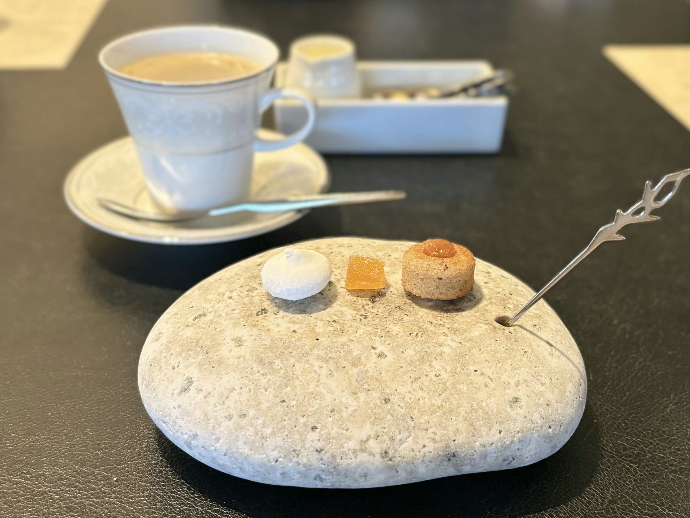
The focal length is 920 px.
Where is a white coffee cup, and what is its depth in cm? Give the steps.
Position in the image: (198, 115)
Edge pixels: (165, 27), (231, 202)
Size in pixels = sqrt((231 - 165)**2 + (202 - 27)**2) = 187 px
Actual size ~ 9.2 cm
Depth = focal length * actual size / size in pixels = 920 * 9.2 / 187 = 45.3 cm
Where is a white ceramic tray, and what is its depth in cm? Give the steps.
Position in the image: (402, 115)
Edge pixels: (276, 116), (506, 110)
Size in pixels = sqrt((506 - 276)**2 + (116 - 110)**2) = 230 px
Actual size ~ 13.8 cm
Depth = focal length * actual size / size in pixels = 920 * 13.8 / 230 = 55.2 cm
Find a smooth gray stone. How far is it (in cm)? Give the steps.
Position in the image: (359, 375)
Edge pixels: (138, 372), (584, 383)
Size in pixels = sqrt((584 - 138)**2 + (383 - 372)**2) = 446 px
Actual size ~ 16.9 cm
Depth = focal length * actual size / size in pixels = 920 * 16.9 / 446 = 34.9 cm
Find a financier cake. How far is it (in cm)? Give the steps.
Position in the image: (438, 270)
Edge pixels: (402, 267), (473, 273)
Size in pixels = sqrt((473 - 402)**2 + (273 - 267)**2) = 71 px
Actual size ~ 2.9 cm
Depth = focal length * actual size / size in pixels = 920 * 2.9 / 71 = 37.6 cm
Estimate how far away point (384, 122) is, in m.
0.55
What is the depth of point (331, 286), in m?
0.38
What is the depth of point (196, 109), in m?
0.43
